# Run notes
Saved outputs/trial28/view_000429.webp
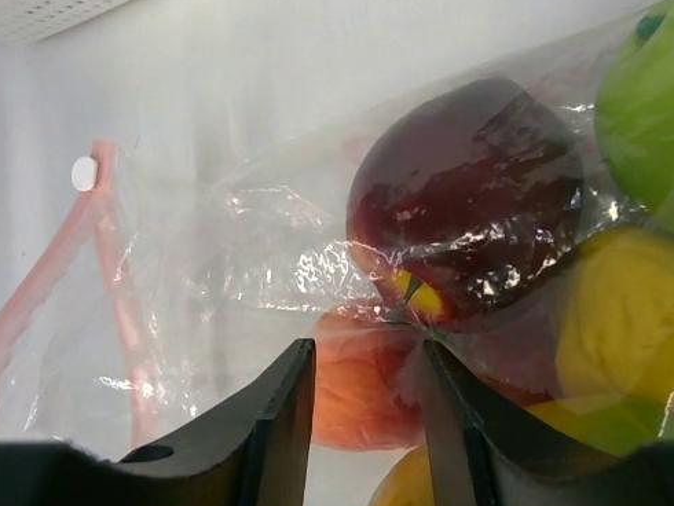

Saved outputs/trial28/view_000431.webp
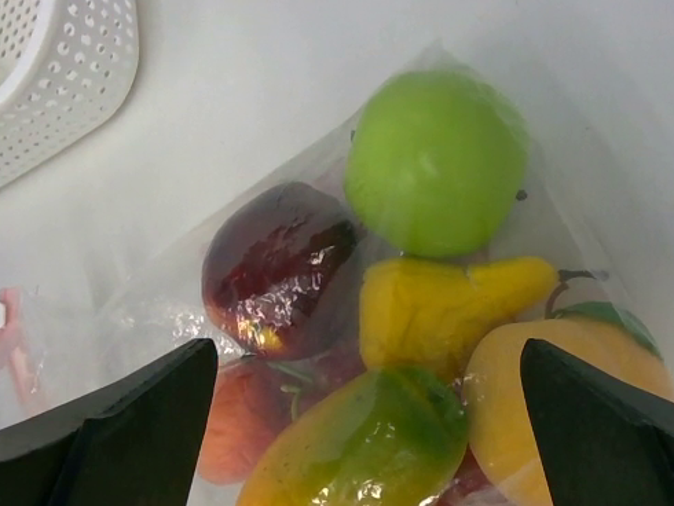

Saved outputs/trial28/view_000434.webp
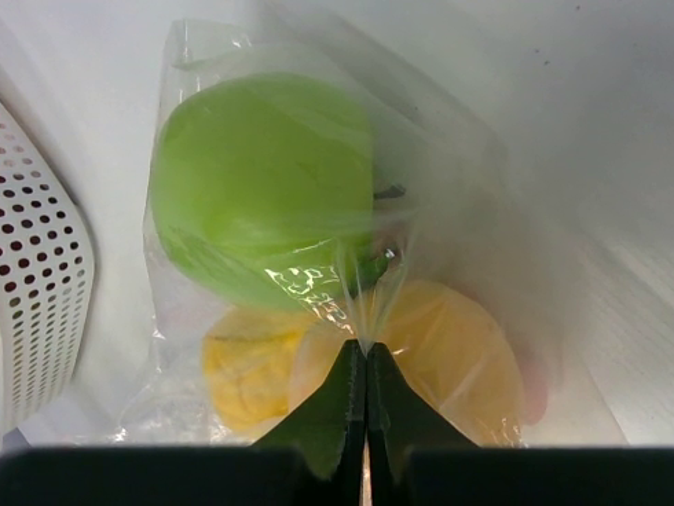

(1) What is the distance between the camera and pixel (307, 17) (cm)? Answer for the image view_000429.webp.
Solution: About 28.3 cm.
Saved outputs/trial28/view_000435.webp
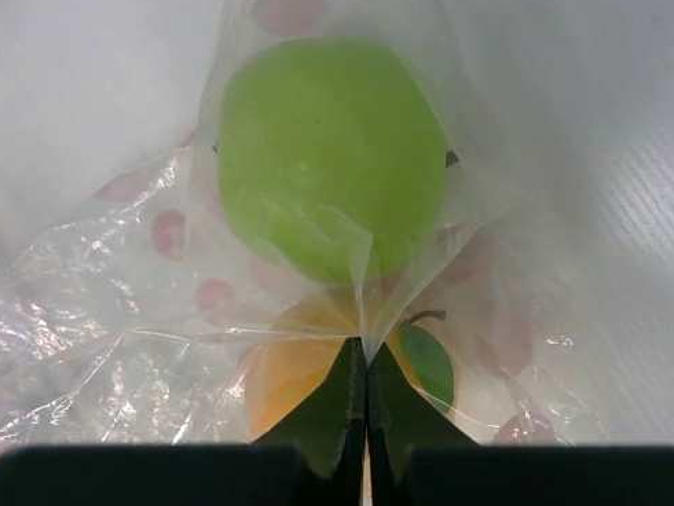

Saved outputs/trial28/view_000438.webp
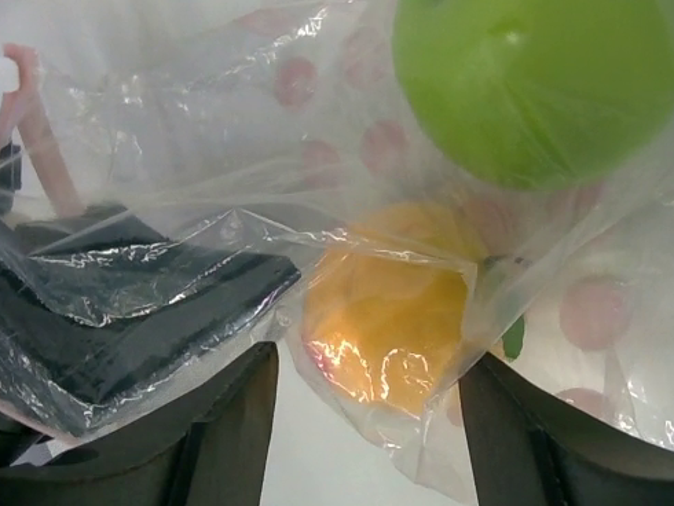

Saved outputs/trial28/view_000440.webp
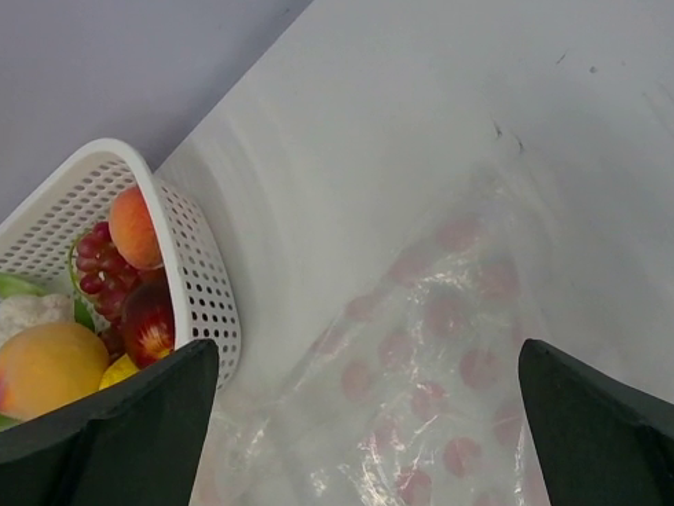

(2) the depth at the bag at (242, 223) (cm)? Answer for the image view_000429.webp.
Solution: About 30.4 cm.
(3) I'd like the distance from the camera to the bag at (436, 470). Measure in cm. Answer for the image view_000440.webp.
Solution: About 33.8 cm.
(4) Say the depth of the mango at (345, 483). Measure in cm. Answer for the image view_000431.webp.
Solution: About 17.7 cm.
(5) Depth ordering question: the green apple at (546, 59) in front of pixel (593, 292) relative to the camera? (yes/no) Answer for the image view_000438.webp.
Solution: Yes.
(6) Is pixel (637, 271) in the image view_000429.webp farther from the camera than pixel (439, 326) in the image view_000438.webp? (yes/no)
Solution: No.
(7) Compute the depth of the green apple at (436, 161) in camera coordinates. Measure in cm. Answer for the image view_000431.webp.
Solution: About 20.0 cm.
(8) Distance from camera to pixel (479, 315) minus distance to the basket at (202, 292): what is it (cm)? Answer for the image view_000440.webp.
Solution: About -6.3 cm.
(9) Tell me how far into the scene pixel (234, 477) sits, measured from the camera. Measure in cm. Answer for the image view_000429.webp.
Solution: About 6.6 cm.
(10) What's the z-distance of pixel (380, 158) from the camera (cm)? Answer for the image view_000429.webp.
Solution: About 16.3 cm.
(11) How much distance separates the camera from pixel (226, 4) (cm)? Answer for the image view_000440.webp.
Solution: About 44.8 cm.
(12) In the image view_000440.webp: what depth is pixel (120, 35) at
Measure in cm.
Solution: About 42.7 cm.
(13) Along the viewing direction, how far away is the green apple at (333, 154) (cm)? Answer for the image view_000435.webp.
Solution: About 15.6 cm.
